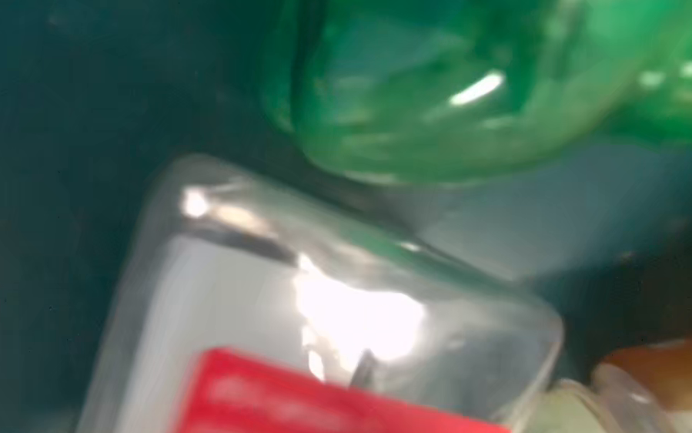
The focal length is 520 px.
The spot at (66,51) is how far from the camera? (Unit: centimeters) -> 8.9 centimeters.
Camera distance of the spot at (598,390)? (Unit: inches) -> 4.7 inches.
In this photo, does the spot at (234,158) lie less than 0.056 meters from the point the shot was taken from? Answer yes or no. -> No.
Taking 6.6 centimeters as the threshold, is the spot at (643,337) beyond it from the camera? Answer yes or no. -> Yes.
